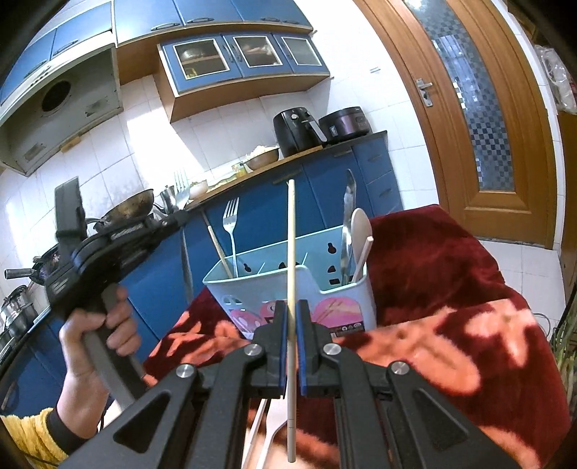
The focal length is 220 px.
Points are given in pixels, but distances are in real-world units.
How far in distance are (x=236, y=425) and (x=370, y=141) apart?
1.42m

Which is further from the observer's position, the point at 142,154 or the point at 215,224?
the point at 142,154

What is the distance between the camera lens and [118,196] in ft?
2.91

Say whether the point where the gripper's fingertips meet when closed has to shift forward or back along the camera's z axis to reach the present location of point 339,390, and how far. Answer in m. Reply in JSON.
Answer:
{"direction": "back", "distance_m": 0.067}

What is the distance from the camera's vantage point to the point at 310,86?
1352mm

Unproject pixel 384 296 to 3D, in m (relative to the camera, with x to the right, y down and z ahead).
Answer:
(0.126, 0.061, 0.270)

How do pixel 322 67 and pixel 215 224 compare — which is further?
pixel 322 67

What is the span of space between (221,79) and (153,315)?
1091 mm

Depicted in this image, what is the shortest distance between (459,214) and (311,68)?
1.35 meters

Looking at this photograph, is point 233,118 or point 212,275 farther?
point 233,118

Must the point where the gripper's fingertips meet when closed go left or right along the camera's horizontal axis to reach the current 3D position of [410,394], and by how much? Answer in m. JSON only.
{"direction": "right", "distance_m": 0.038}

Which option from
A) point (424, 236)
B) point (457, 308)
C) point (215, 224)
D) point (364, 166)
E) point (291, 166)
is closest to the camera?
point (457, 308)

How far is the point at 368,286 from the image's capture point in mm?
218

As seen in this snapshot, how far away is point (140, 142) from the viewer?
2.979 feet

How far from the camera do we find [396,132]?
1157 mm

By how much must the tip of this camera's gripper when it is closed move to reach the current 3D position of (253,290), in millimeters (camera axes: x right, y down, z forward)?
(-39, 6, 103)

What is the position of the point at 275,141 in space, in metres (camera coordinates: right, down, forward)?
(-0.092, -0.733, 1.364)

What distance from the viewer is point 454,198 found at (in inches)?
42.17

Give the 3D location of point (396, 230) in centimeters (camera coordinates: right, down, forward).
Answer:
(20.8, -3.9, 39.1)

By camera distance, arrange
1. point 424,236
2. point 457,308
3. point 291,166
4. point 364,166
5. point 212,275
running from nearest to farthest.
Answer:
point 457,308 → point 212,275 → point 424,236 → point 291,166 → point 364,166

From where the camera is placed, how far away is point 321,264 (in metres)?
0.27

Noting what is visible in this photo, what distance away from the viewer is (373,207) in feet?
3.97

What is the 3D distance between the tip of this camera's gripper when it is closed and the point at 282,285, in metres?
0.09

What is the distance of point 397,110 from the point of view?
1058 mm

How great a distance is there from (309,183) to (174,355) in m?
0.83

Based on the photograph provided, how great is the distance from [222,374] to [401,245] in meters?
0.35

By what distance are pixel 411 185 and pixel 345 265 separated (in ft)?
4.54
